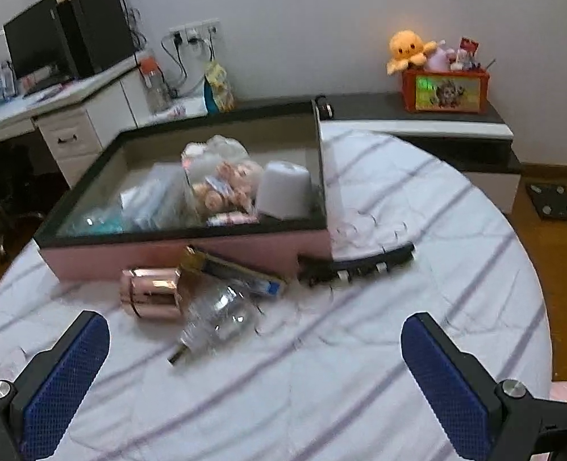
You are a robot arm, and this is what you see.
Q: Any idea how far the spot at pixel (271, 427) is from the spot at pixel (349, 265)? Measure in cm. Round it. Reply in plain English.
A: The Euclidean distance from the spot at pixel (271, 427) to the spot at pixel (349, 265) measures 13 centimeters.
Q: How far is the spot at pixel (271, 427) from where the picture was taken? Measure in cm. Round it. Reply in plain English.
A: In camera coordinates, the spot at pixel (271, 427) has a depth of 19 centimeters.
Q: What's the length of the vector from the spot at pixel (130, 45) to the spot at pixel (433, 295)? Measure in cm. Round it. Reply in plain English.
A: The spot at pixel (130, 45) and the spot at pixel (433, 295) are 156 centimeters apart.
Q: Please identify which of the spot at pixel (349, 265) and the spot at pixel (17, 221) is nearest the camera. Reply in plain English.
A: Of the spot at pixel (349, 265) and the spot at pixel (17, 221), the one in front from the camera's view is the spot at pixel (349, 265).
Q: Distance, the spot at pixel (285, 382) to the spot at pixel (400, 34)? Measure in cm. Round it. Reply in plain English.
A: A string stretched from the spot at pixel (285, 382) to the spot at pixel (400, 34) would measure 125 centimeters.
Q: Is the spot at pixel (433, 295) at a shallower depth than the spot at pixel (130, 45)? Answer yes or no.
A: Yes.
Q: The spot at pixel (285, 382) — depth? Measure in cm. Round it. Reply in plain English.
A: The spot at pixel (285, 382) has a depth from the camera of 21 centimeters.
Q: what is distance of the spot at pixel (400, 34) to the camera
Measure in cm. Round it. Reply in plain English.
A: From where the picture was taken, the spot at pixel (400, 34) is about 107 centimeters away.
